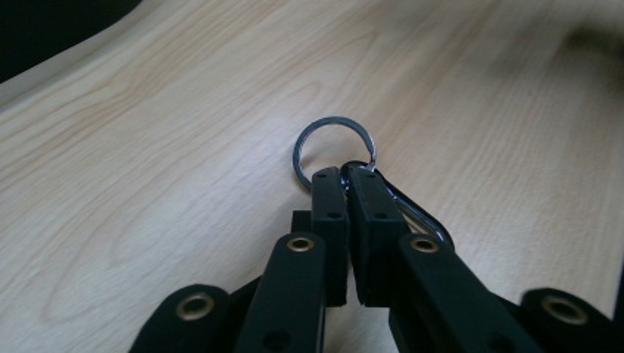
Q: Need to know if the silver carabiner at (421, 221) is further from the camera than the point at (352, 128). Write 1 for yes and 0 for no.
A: 0
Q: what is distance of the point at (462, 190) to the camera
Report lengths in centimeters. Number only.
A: 12.3
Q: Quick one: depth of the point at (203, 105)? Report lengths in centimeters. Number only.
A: 13.2
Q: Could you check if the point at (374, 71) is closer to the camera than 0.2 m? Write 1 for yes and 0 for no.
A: 1
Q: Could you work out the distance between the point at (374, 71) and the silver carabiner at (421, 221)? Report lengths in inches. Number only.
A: 3.1
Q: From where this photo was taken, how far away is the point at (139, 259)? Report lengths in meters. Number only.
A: 0.100
